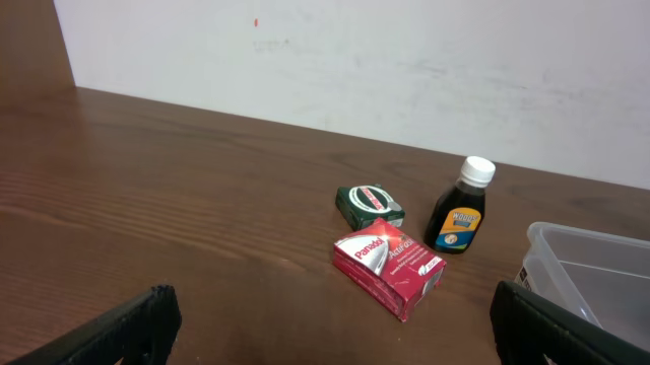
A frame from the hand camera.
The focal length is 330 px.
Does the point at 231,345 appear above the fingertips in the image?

no

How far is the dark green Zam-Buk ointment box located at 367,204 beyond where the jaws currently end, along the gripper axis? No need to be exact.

27 cm

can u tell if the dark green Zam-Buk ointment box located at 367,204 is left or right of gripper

right

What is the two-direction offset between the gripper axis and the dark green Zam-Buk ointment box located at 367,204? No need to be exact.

right: 5 cm / down: 12 cm

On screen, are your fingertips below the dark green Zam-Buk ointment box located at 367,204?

yes

